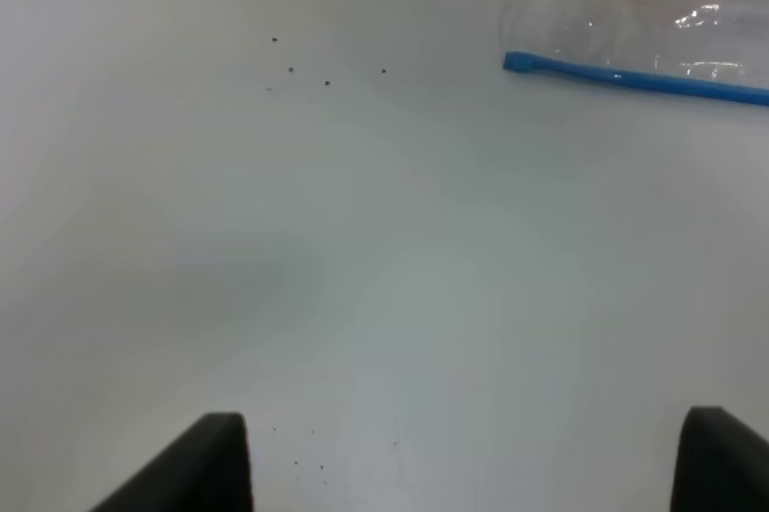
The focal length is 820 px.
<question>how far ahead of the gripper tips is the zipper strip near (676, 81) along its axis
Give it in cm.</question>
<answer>The zipper strip near (676, 81) is 36.8 centimetres ahead.</answer>
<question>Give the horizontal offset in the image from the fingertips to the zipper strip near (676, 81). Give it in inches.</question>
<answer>Probably 5.2 inches right.</answer>
